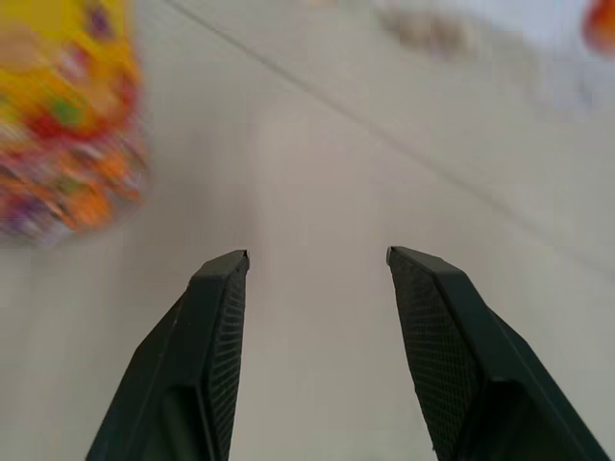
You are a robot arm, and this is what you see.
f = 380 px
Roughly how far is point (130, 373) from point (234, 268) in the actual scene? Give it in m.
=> About 0.030 m
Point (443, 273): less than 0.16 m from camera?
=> Yes
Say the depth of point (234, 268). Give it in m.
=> About 0.083 m
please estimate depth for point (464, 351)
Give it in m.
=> About 0.062 m
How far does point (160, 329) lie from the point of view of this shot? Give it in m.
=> About 0.068 m
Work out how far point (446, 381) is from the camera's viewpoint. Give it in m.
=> About 0.068 m
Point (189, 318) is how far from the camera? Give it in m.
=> About 0.067 m
